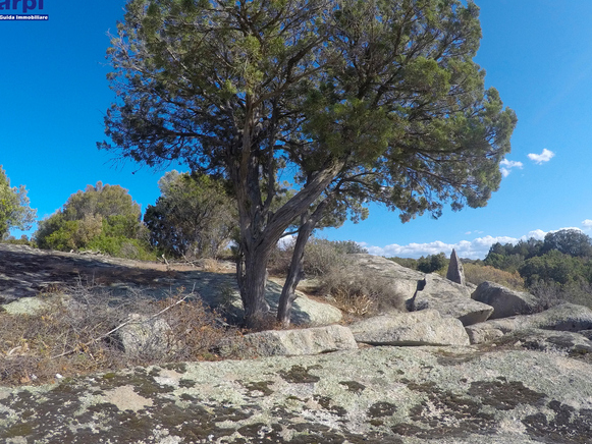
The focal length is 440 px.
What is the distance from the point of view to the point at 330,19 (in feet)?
28.3

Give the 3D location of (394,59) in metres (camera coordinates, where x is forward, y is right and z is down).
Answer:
(8.60, 1.96, -3.22)

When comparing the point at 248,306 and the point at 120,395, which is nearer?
the point at 120,395

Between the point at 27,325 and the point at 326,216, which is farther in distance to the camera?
the point at 326,216

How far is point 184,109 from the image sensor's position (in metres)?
10.3

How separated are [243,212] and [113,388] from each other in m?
7.15

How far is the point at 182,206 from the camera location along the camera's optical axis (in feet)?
72.0

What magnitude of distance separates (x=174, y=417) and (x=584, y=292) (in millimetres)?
17401

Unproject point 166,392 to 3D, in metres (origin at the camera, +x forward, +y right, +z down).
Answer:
(2.67, -0.76, 1.00)

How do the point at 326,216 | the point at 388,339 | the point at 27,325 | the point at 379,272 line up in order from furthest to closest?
the point at 379,272 → the point at 326,216 → the point at 388,339 → the point at 27,325

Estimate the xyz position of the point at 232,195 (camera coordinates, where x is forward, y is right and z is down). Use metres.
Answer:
(11.40, -1.60, -0.70)

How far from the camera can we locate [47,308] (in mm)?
4636

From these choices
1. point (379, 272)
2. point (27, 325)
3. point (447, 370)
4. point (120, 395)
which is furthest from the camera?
point (379, 272)

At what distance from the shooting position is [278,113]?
32.4 ft

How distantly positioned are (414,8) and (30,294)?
359 inches

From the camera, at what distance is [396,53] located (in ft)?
28.0

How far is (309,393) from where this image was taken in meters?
2.97

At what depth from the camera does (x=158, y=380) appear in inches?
111

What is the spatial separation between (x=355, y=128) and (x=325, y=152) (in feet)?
3.76

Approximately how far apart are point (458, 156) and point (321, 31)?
3.86 meters

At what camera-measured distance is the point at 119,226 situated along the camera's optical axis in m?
27.6

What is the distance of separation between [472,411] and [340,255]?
527 inches

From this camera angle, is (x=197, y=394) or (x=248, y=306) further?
(x=248, y=306)
